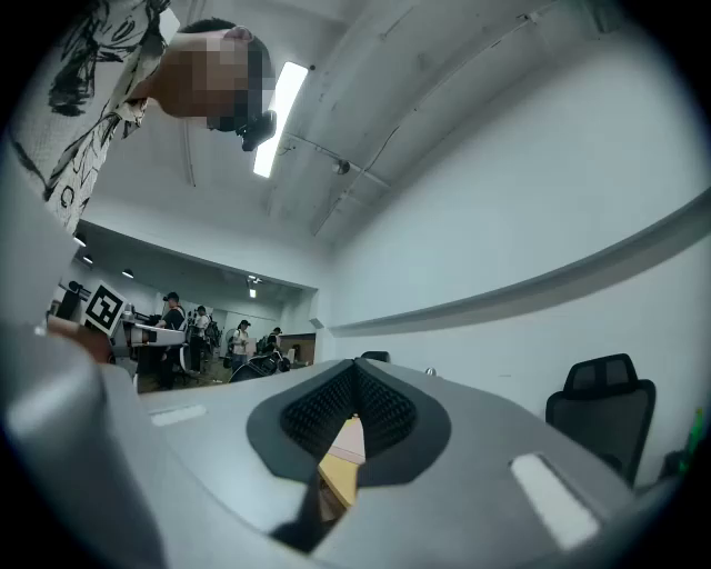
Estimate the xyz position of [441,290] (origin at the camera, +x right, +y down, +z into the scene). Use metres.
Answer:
(0.613, 0.071, 1.109)

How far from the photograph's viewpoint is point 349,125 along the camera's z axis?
1.42 m

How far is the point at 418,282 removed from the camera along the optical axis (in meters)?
1.30

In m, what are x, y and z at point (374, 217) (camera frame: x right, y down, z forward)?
(0.268, -0.838, 2.135)

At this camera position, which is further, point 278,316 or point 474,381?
point 278,316

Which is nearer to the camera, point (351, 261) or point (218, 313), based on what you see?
point (351, 261)

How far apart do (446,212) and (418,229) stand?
29.1 cm

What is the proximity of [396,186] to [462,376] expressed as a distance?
204.7 centimetres

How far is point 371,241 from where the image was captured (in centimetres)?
206.1

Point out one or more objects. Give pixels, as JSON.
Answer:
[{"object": "book", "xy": [348, 439]}]

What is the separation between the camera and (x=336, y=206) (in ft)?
7.35

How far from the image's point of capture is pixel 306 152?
1.68 meters

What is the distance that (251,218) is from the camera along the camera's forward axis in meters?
2.52

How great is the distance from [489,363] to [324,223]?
2725mm

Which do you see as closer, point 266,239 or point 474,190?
point 474,190

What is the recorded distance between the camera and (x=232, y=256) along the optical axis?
88.10 inches

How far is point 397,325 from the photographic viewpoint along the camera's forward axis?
159.4 centimetres

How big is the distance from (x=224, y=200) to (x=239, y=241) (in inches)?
34.09
